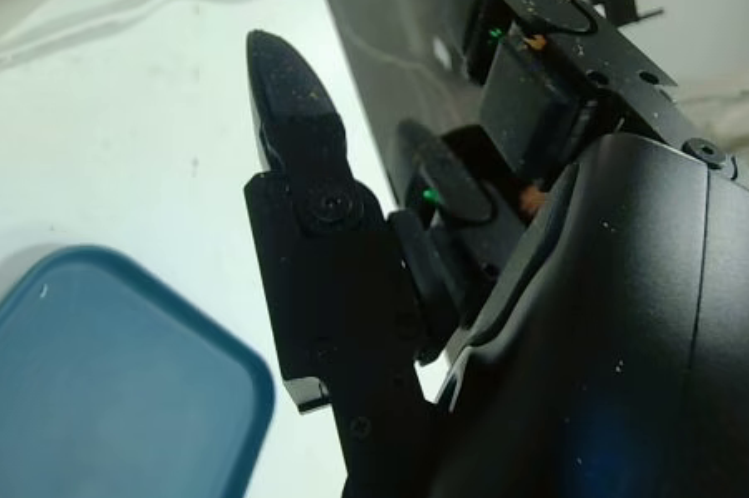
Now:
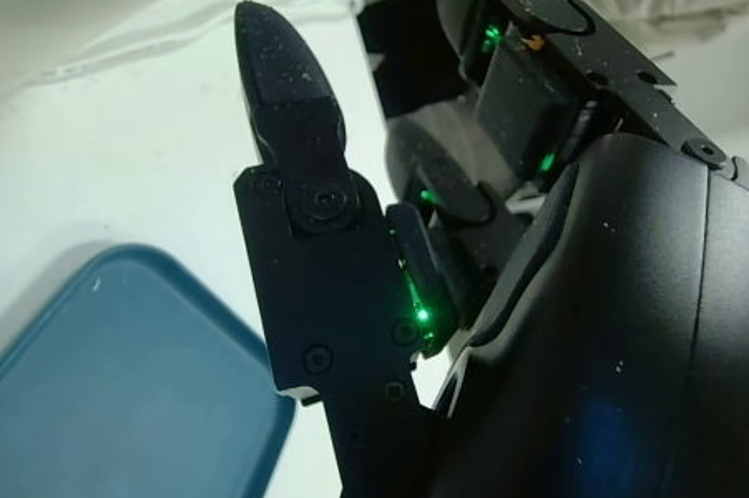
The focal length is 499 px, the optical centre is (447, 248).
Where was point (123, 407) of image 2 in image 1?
[84, 417]
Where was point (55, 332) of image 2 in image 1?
[2, 345]
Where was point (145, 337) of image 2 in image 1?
[103, 342]
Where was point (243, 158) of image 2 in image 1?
[203, 145]
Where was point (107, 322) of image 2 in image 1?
[59, 330]
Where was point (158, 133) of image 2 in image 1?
[105, 123]
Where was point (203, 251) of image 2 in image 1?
[164, 247]
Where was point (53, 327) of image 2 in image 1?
[0, 340]
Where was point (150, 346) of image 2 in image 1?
[110, 351]
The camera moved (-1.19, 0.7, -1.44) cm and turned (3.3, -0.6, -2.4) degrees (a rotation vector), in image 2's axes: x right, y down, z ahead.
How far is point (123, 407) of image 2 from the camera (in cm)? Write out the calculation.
Match in image 1: (84, 417)
Lens distortion: small
With the camera's turn undone = (84, 417) rotated by (-3.3, 0.6, 2.4) degrees = (77, 433)
Parallax in x = 77 - 123 = -46 px
Pixels from centre = 77 - 447 = -370 px
Depth = (focal length × move right - pixels from centre × move ahead) / parallax = (499 × (-1.19) - (-370) × (-1.44)) / (-46) = (-593.81 - 532.8) / (-46) = -1126.61 / (-46) = 24.5 cm
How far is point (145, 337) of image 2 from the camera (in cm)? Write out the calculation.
Match in image 1: (103, 342)
Lens distortion: small
With the camera's turn undone = (103, 342) rotated by (-3.3, 0.6, 2.4) degrees = (102, 357)
Parallax in x = 102 - 145 = -43 px
Pixels from centre = 102 - 447 = -345 px
Depth = (focal length × move right - pixels from centre × move ahead) / parallax = (499 × (-1.19) - (-345) × (-1.44)) / (-43) = (-593.81 - 496.8) / (-43) = -1090.61 / (-43) = 25.4 cm
